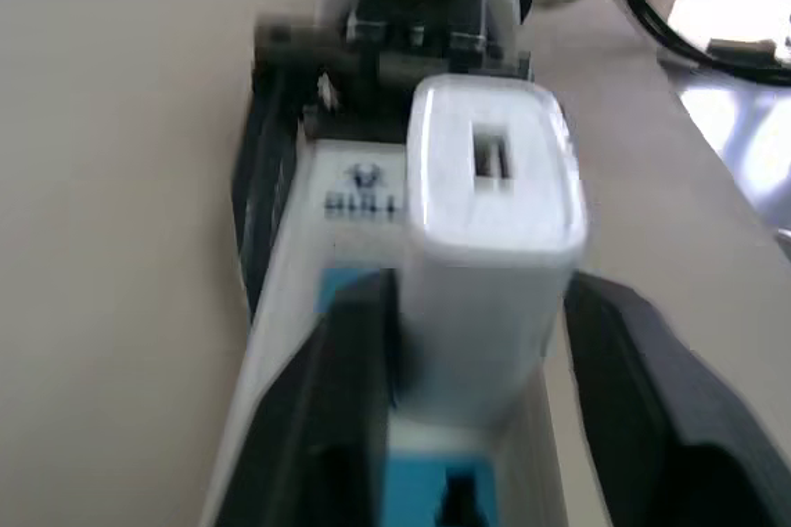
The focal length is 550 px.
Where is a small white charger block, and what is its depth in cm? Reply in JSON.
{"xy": [496, 198], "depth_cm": 7.9}
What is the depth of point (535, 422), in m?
0.10
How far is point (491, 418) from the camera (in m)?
0.10
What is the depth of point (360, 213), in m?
0.14
